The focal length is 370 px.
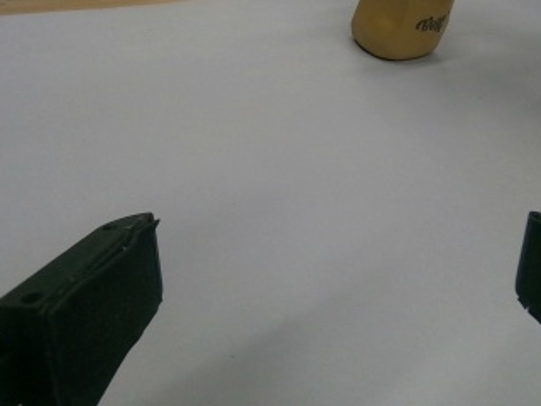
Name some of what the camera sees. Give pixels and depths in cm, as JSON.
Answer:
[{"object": "tan cup", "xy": [401, 29], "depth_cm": 29.4}]

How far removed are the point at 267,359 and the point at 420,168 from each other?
0.486ft

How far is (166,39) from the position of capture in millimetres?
309

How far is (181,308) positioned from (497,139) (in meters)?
0.24

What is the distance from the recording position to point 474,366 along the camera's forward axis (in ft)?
0.45

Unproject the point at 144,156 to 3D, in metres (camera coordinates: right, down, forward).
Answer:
(-0.069, -0.026, 0.210)

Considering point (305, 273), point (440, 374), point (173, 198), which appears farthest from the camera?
point (173, 198)

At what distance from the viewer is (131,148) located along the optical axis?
0.702 ft

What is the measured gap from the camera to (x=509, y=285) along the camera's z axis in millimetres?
165

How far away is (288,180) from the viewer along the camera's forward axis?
0.672 feet

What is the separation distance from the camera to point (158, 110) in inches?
9.47

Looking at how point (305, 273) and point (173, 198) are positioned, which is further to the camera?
point (173, 198)

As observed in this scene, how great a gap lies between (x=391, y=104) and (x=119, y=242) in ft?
0.80

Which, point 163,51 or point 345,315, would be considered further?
point 163,51

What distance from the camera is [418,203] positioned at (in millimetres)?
198

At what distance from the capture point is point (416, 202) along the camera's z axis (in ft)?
0.65

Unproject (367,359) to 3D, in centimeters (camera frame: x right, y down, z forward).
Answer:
(3.8, 6.0, 13.9)

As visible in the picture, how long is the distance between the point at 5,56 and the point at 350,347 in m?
0.30
